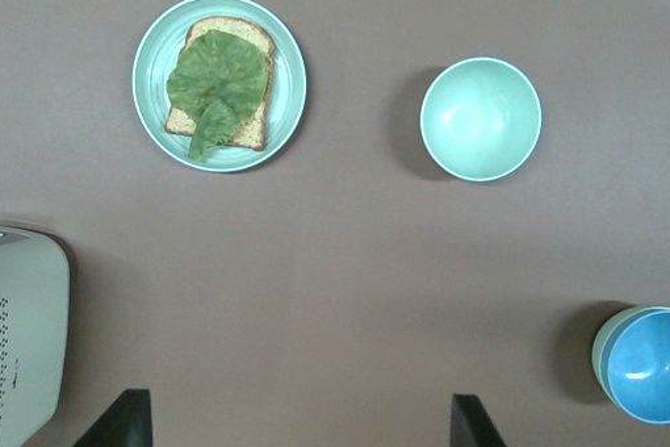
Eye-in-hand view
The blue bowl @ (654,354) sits 623 millimeters from the camera.
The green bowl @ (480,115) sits 608 millimeters from the camera.
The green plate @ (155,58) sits 591 millimeters from the camera.
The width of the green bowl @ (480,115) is 133 millimeters.
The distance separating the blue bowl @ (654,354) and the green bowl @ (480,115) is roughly 366 millimeters.
